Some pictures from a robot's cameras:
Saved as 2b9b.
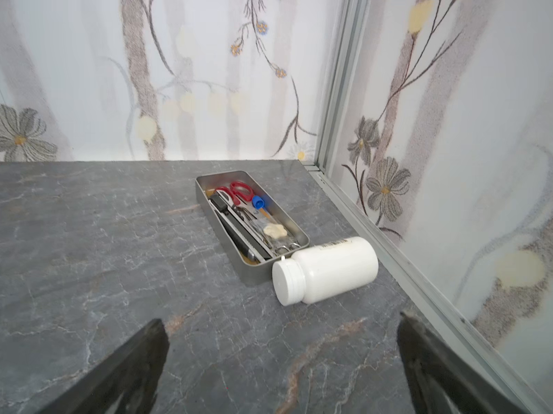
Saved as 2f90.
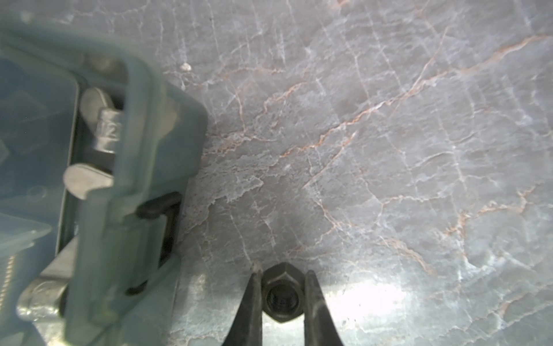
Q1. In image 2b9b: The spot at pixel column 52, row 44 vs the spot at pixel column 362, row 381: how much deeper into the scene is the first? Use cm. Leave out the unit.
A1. 18.5

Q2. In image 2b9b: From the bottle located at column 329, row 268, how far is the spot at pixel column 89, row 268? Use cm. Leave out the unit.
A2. 24.7

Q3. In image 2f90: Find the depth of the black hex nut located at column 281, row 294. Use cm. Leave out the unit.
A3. 9.3

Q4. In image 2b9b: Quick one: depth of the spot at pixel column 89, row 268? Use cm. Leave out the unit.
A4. 25.1

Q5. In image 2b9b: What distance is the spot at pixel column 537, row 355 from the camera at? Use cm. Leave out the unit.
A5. 23.7

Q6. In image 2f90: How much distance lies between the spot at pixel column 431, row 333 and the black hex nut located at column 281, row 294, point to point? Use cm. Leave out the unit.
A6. 8.1

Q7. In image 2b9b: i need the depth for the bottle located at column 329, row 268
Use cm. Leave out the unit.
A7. 22.7

